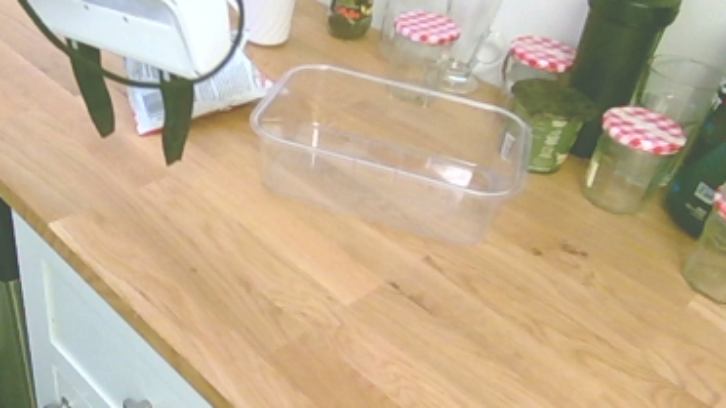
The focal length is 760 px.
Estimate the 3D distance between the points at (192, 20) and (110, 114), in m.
0.186
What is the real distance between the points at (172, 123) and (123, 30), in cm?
8.5
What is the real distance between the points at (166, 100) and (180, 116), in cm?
2.0
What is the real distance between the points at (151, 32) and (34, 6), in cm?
14.1
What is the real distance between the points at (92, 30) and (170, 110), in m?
0.092
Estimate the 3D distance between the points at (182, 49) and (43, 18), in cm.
16.3
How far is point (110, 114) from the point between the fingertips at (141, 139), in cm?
4.2
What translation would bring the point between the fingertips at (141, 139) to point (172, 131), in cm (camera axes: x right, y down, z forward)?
3.5, -0.1, -5.1
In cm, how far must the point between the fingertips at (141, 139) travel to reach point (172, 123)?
6.7
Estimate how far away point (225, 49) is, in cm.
58.9
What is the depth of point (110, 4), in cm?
60.3
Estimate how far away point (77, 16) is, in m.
0.635
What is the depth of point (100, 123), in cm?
70.4
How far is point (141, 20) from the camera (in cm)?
59.0
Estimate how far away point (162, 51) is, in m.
0.592
